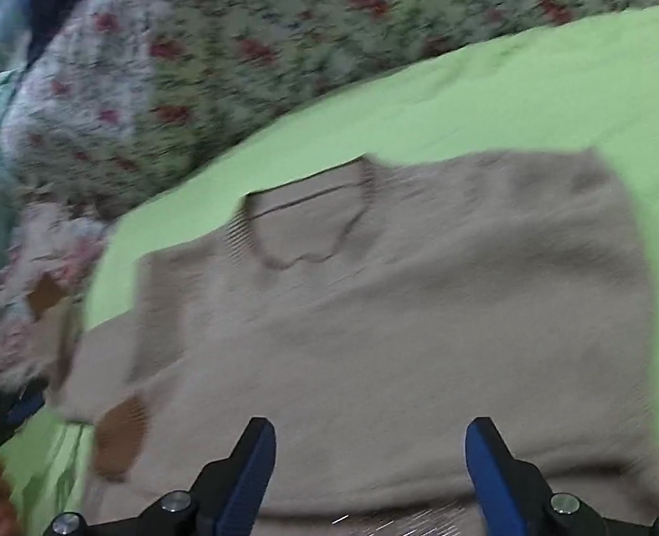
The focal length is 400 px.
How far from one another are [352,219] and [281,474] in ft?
0.604

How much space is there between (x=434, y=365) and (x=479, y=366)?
2.5cm

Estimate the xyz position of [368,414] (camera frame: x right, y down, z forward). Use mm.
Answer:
(19, 74, 191)

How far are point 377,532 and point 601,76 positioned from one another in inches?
13.55

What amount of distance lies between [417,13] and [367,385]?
1.213 feet

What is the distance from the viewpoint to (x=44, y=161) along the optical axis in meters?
0.583

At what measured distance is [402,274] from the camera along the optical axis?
0.240m

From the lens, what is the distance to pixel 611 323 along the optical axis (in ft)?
0.435

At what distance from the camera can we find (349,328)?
0.237 meters

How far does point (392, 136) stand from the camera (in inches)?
13.15

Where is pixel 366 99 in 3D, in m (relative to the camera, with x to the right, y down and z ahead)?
(0.035, -0.179, 0.391)

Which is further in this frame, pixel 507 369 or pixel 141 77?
pixel 141 77

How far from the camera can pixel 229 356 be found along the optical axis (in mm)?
275

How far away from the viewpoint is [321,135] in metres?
0.396

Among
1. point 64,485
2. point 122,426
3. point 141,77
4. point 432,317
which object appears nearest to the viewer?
point 432,317

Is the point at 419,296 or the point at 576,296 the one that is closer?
the point at 576,296

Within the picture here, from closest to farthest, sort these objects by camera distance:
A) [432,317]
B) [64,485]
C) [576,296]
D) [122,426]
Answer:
[576,296] < [432,317] < [122,426] < [64,485]

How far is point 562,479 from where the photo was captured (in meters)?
0.109

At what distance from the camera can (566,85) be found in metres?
0.249

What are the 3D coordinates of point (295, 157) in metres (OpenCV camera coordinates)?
(-0.035, -0.113, 0.397)

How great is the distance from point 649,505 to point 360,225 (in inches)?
9.70

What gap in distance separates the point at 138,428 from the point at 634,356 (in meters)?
0.339

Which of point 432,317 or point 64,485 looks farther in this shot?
point 64,485
